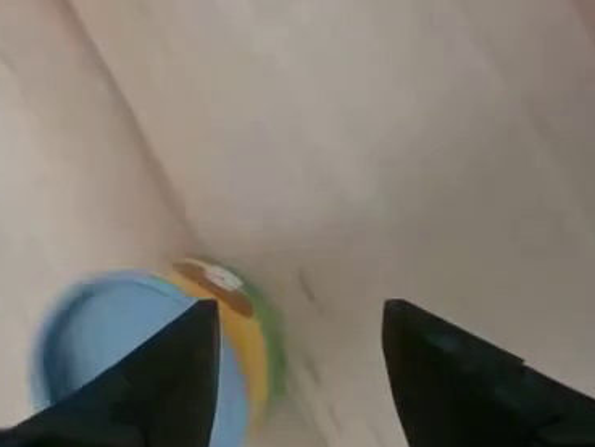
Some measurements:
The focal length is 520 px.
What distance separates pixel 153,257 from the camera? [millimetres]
roughly 159 millimetres

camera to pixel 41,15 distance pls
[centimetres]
roughly 16.0 centimetres

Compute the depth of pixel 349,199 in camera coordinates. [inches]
roughly 5.6 inches

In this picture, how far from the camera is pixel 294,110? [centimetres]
roughly 14.3 centimetres

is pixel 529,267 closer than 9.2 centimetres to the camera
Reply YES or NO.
NO

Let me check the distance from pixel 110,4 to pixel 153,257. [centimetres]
roughly 7.7 centimetres

